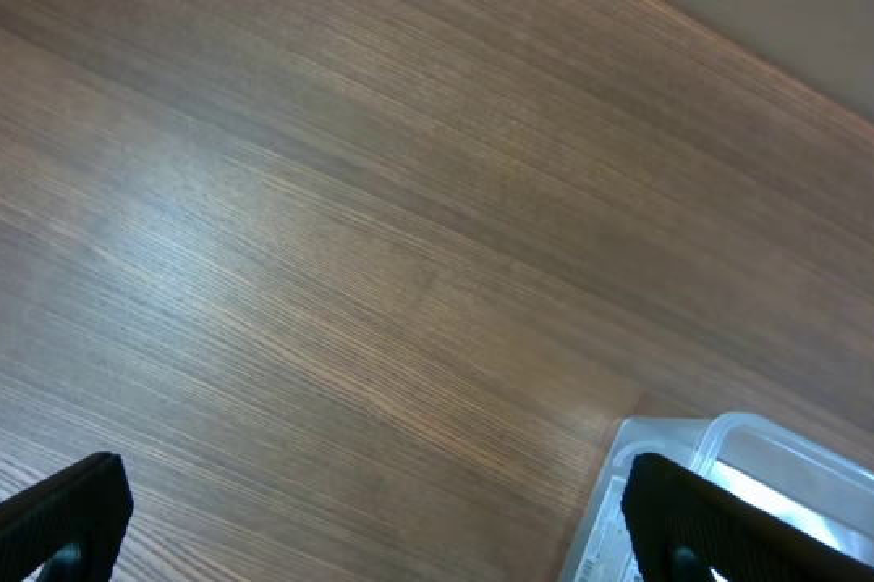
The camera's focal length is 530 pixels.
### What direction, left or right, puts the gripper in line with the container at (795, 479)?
Right.

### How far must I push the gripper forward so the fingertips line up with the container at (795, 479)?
19.9 cm.

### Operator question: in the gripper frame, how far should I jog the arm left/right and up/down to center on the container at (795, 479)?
29.0 cm to the right, then 20.5 cm down.

